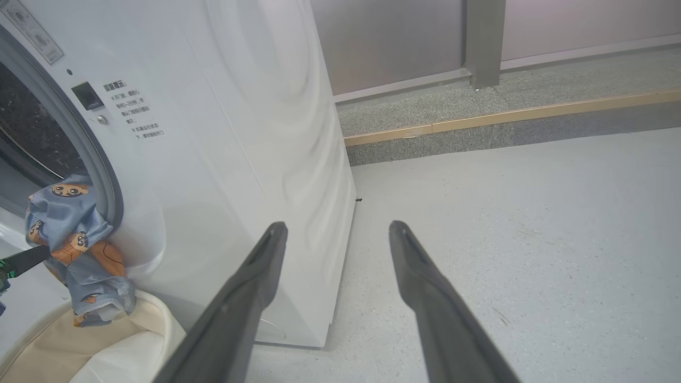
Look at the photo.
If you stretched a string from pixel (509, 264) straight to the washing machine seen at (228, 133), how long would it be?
55.7cm
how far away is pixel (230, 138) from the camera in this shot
25.2cm
